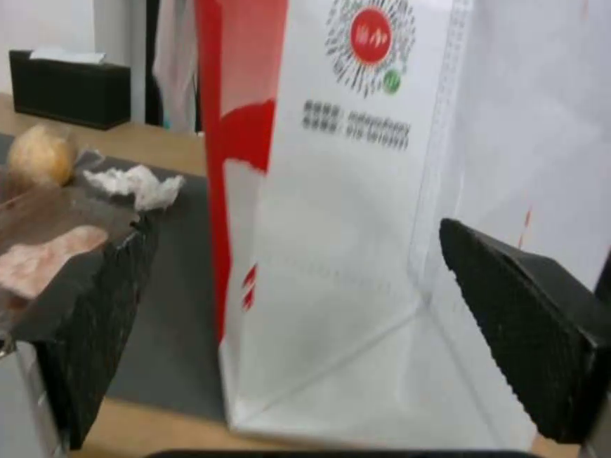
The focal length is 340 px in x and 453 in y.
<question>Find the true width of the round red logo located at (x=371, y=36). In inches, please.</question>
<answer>0.8in</answer>
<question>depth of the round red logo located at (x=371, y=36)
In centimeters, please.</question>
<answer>17.2cm</answer>
